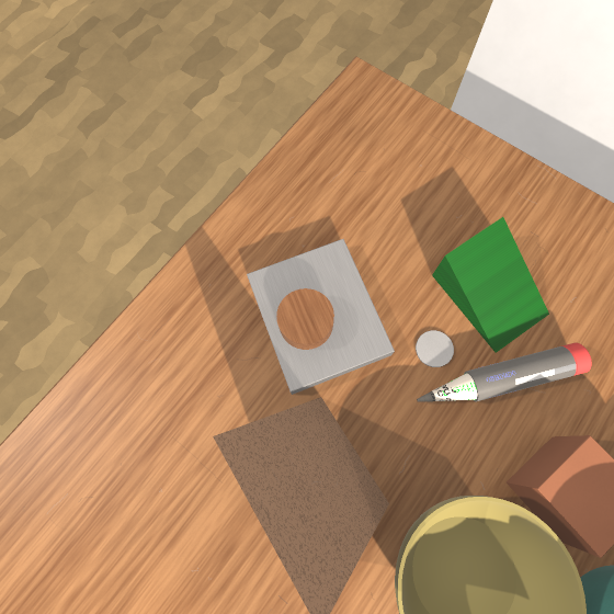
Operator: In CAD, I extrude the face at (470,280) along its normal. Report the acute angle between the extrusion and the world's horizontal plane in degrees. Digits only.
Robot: 63
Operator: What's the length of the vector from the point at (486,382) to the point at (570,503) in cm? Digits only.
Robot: 6.8
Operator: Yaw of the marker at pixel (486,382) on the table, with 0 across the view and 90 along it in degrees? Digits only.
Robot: 14
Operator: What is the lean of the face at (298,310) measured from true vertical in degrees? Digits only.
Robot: 90
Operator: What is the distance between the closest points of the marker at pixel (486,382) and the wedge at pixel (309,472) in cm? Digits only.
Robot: 4.5
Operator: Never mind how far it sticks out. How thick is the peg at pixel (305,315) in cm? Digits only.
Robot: 3.2
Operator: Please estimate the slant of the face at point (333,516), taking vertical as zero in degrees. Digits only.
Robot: 23
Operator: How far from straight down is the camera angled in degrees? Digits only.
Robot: 17
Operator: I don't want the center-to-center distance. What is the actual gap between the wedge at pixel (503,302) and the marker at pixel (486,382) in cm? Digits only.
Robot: 0.9
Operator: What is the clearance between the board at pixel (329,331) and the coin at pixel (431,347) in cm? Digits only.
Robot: 1.5
